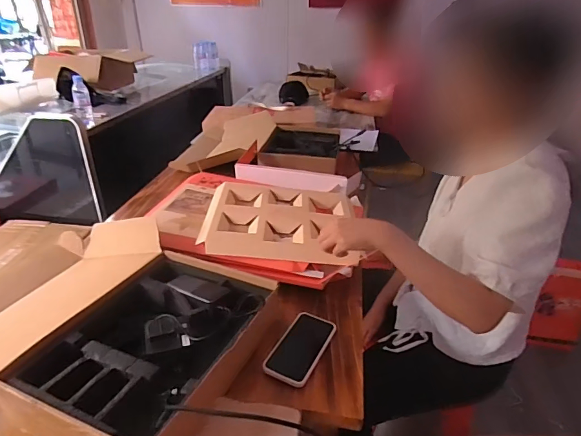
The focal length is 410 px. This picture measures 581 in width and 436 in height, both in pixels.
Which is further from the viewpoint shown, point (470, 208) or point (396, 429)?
point (396, 429)

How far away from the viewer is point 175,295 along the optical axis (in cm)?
76.4

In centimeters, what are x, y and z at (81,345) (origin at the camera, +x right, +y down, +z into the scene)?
(-32.5, 19.8, 63.4)

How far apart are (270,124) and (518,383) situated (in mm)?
1464

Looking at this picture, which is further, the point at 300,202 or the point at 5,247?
the point at 5,247

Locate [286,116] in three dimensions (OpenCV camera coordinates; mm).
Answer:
(-16, -451, 1810)

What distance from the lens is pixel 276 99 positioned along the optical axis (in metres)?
2.734

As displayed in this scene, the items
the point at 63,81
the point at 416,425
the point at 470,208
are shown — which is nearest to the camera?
the point at 470,208

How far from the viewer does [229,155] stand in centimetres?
130.8

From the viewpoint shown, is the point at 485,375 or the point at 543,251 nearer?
the point at 543,251

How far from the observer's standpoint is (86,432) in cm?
48.7

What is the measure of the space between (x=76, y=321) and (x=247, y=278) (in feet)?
0.960

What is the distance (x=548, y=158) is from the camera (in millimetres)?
773

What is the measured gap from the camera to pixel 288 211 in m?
1.047

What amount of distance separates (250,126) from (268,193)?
0.793 meters

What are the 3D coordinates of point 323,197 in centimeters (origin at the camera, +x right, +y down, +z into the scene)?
(9.4, -5.7, 115.2)

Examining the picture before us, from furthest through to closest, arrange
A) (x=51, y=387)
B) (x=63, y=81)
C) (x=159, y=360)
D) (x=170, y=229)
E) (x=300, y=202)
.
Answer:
(x=63, y=81), (x=300, y=202), (x=170, y=229), (x=159, y=360), (x=51, y=387)

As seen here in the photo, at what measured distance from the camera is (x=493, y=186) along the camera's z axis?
801mm

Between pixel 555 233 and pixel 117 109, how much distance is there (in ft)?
6.264

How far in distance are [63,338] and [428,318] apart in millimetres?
749

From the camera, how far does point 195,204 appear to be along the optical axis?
1.053 metres

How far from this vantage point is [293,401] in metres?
0.635

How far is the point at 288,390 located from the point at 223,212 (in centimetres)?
46.9
